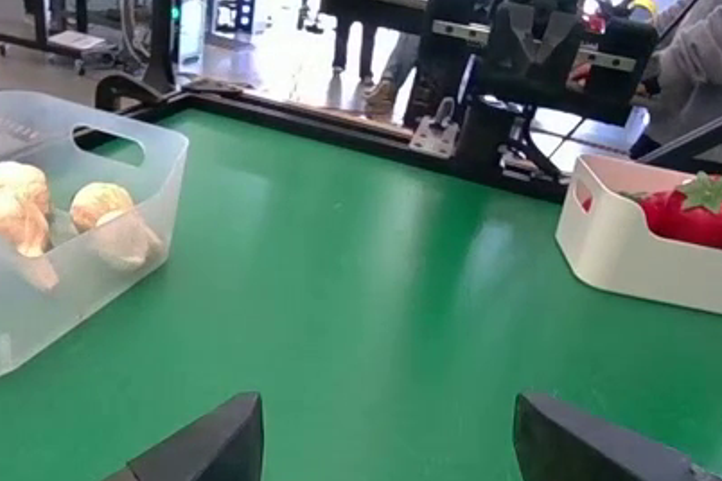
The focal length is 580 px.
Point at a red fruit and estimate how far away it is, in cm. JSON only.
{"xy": [713, 205], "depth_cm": 46.0}
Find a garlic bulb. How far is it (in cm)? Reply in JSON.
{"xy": [15, 176], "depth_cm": 36.3}
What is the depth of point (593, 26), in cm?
48.6
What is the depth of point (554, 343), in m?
0.405
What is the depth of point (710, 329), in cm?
46.8
